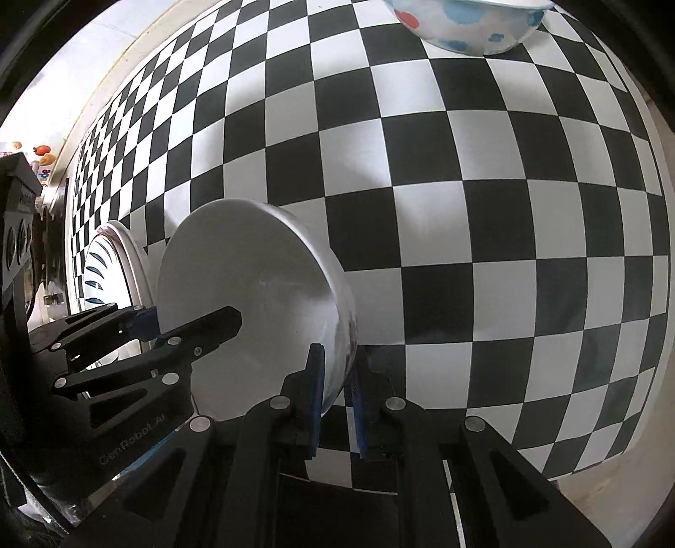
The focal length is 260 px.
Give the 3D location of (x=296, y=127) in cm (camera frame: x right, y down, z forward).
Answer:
(-2.4, -8.6, 12.4)

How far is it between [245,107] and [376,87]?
0.08 metres

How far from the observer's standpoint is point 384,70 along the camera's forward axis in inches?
4.14

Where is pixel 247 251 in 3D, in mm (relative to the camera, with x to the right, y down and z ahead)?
(-47, -16, 126)

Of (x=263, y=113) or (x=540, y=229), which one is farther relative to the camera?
(x=263, y=113)

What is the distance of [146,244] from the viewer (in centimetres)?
17.7

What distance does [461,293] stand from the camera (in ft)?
0.36

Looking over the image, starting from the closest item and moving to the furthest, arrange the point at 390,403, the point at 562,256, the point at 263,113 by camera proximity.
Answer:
the point at 390,403
the point at 562,256
the point at 263,113

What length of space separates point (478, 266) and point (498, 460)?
83 millimetres

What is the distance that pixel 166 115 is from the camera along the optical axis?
157 mm

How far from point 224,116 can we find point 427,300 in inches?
6.69

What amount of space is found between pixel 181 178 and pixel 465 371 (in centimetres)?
21.8

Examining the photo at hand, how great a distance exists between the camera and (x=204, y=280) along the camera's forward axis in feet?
0.41

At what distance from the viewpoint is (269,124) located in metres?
0.13

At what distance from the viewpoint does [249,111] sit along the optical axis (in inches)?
5.19

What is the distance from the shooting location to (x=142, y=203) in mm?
174

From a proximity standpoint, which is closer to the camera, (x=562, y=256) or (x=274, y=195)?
(x=562, y=256)

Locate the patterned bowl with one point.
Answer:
(464, 21)
